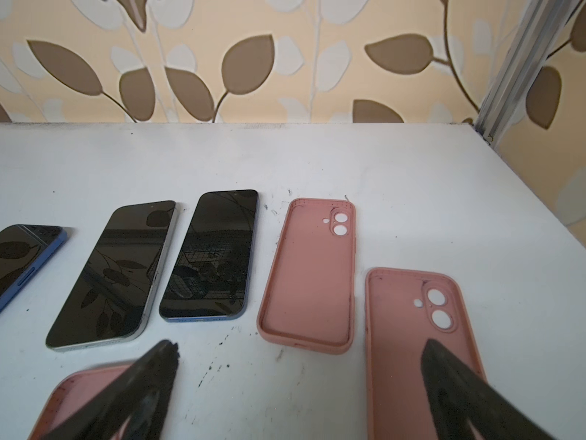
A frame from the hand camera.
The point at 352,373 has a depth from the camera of 17.2 centimetres.
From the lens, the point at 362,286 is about 21.6 centimetres away.
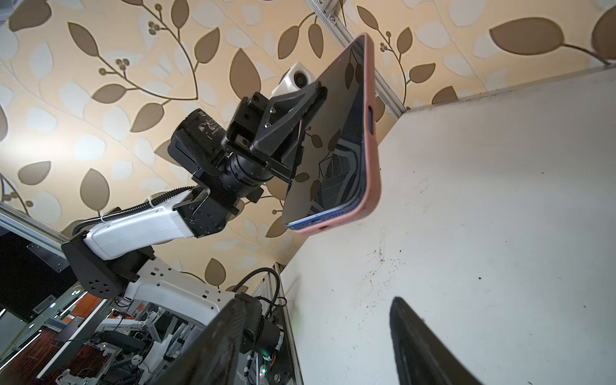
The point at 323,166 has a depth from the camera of 13.8 centimetres.
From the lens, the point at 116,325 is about 99.7 centimetres away.
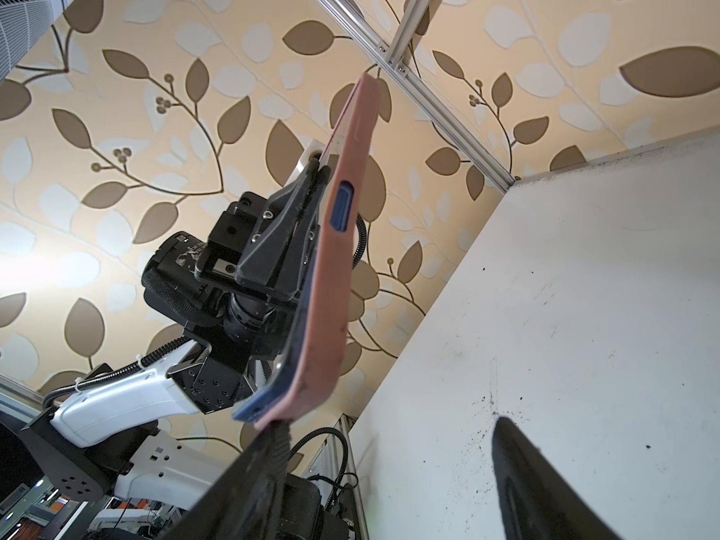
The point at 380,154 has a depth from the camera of 76.1 centimetres.
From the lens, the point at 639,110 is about 42.0 centimetres away.
